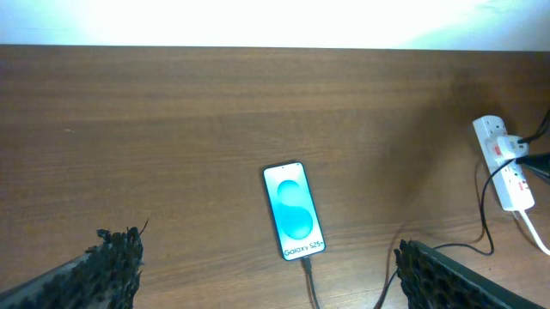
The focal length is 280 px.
distance camera to the surface at (90, 33)	48 centimeters
nearer of the surface at (66, 152) and the surface at (339, 139)	The surface at (66, 152)
the surface at (204, 262) camera depth	43 centimeters
the surface at (241, 124) camera range	52 centimeters
